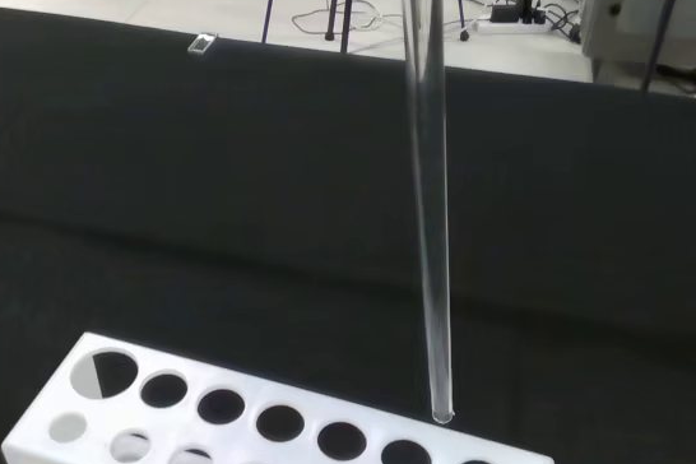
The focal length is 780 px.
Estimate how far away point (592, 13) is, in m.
2.209
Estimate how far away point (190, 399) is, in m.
0.358
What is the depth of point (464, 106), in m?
0.734
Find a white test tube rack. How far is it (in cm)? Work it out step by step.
Position in the image: (261, 456)
Edges: (9, 432), (460, 432)
Apparent span = 460 − 9 = 451 px
Physical span ≈ 19.8 cm
Depth = focal length × physical span / apparent span = 780 × 19.8 / 451 = 34.2 cm
